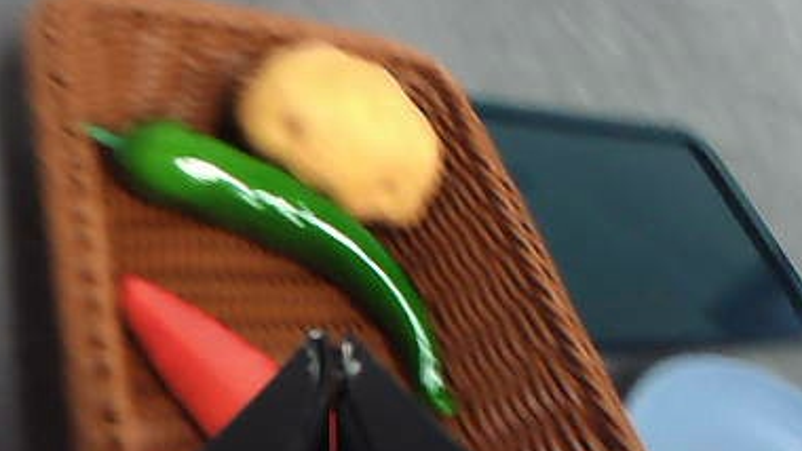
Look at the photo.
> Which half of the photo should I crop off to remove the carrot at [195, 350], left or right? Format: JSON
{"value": "left"}
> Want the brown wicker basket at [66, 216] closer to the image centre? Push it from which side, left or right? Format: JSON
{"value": "left"}
